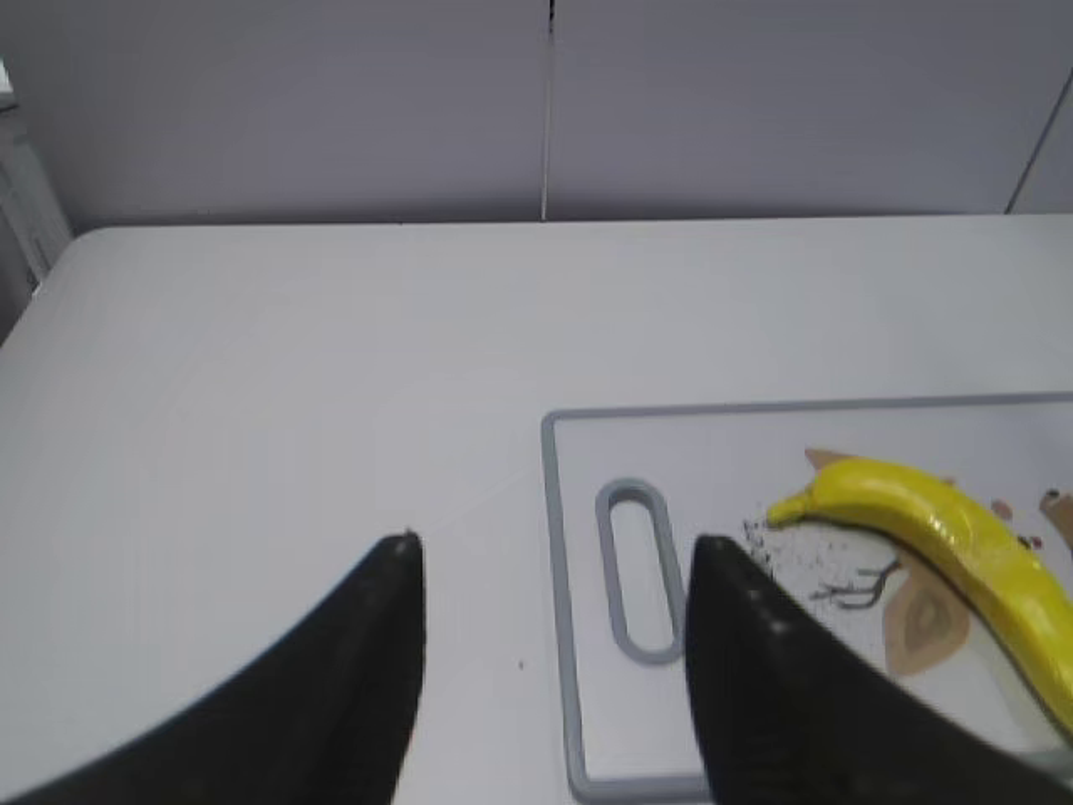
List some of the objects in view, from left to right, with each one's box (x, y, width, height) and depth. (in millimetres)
1. white cutting board: [545, 397, 528, 383], 493 mm
2. yellow banana: [766, 458, 307, 275], 398 mm

